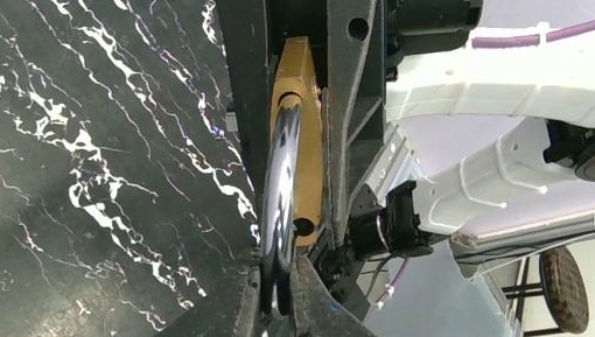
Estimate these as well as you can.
What's the camera depth reading for the shackle at (284,191)?
about 5.4in
From where this photo was taken, how far away is the spot at pixel (175,97)?
about 22.0in
Distance to the spot at pixel (270,34) exceeds distance to the spot at pixel (272,180) by how much?
about 2.7in
The spot at pixel (281,292) vs the spot at pixel (335,289): is the first one farther from the camera?
no
